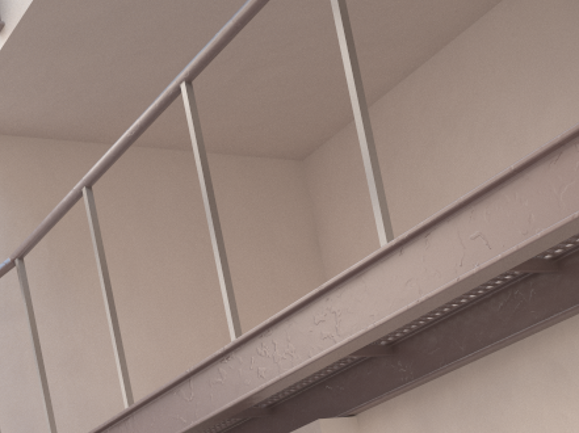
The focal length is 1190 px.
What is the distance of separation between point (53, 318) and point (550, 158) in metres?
4.31

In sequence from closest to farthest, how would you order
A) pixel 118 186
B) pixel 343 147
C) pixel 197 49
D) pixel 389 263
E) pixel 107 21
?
pixel 389 263 → pixel 107 21 → pixel 197 49 → pixel 118 186 → pixel 343 147

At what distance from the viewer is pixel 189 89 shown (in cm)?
449

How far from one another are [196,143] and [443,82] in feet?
9.99

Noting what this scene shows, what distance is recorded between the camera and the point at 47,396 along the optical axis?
18.1 feet

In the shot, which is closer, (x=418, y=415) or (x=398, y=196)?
(x=418, y=415)

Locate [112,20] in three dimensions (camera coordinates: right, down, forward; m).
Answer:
(-0.84, -0.88, 6.27)

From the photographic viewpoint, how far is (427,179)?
7.25 m

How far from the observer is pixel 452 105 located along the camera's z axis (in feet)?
23.3

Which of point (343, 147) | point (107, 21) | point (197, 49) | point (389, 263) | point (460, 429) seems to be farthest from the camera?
point (343, 147)

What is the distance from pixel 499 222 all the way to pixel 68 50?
3733 millimetres

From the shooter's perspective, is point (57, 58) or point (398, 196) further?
point (398, 196)

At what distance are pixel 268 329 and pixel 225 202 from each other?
382 centimetres

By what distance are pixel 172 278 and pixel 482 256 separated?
4.32 m

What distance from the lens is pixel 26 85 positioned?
21.9ft

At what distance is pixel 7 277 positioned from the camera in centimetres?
677

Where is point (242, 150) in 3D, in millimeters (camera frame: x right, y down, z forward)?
(-292, -383, 7934)

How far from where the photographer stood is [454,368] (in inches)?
168

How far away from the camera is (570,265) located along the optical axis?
3.87 m

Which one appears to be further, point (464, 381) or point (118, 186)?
point (118, 186)

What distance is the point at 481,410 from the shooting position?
164 inches

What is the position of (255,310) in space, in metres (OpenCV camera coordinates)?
(-0.21, 0.57, 7.60)

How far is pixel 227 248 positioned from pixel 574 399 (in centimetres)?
407
